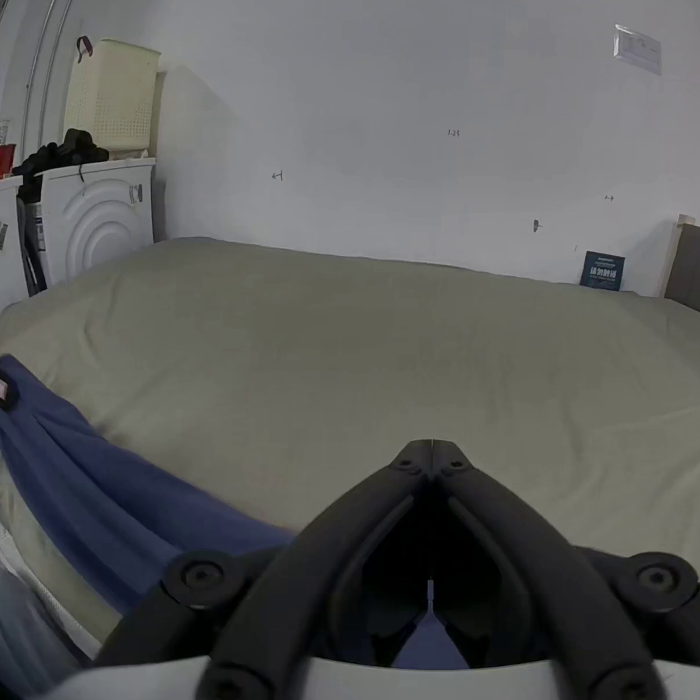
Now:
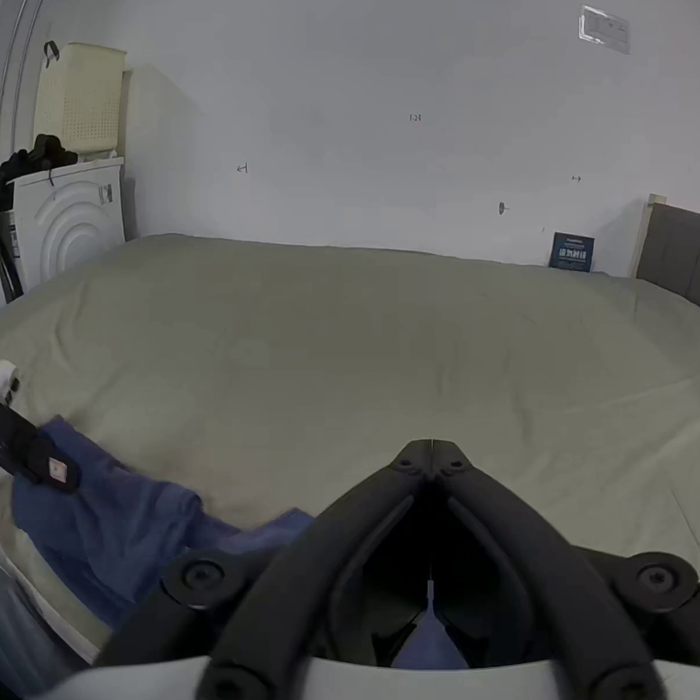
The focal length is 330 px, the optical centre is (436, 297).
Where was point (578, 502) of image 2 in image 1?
[627, 515]
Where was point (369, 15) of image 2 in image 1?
[407, 29]
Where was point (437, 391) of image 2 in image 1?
[488, 407]
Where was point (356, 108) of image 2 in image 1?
[394, 120]
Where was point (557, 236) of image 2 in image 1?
[589, 255]
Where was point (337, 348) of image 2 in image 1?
[385, 361]
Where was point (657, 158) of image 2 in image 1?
[686, 178]
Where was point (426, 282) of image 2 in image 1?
[464, 296]
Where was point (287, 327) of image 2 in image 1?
[332, 337]
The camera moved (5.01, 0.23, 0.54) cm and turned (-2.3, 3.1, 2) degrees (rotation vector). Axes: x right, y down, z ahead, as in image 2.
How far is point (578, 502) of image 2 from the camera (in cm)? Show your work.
Match in image 1: (627, 515)
Lens distortion: too large to triangulate
Depth by eye ≈ 28.0 cm
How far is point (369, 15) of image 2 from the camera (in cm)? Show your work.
Match in image 1: (407, 29)
Lens distortion: too large to triangulate
Depth by eye ≈ 86.2 cm
